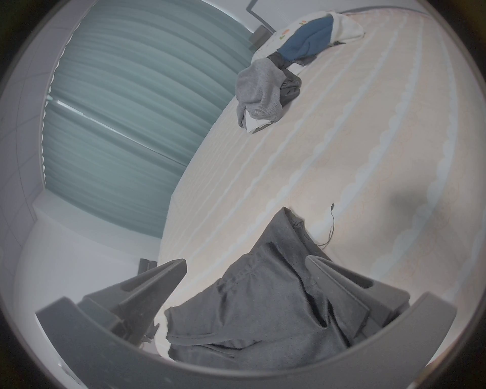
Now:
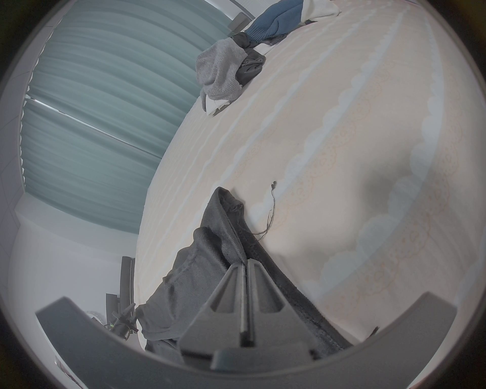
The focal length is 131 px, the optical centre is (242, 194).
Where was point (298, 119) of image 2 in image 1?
[348, 152]
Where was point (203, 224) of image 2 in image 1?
[266, 238]
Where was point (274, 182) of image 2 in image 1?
[332, 204]
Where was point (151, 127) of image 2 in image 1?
[176, 136]
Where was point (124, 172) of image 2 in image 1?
[149, 177]
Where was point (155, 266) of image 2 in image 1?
[189, 272]
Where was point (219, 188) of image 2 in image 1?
[284, 208]
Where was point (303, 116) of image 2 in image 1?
[352, 151]
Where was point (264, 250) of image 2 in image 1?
[328, 257]
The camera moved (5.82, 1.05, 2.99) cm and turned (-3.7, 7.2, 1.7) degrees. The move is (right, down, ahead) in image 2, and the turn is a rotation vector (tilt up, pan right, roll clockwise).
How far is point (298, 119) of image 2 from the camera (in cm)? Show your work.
Same point in image 1: (348, 152)
Lens distortion: too large to triangulate
Depth by eye ≈ 11.6 cm
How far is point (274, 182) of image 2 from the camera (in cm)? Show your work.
Same point in image 1: (332, 204)
Lens distortion: too large to triangulate
Depth by eye ≈ 11.6 cm
